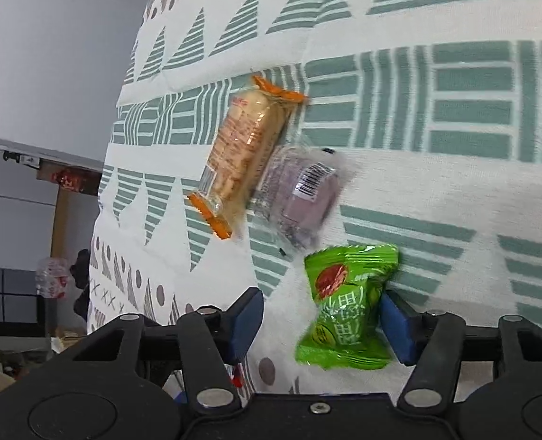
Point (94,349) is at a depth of 0.078 m.
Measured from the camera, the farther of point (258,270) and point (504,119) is point (258,270).
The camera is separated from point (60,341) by 1.565 m.
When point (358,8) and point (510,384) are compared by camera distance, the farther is point (358,8).
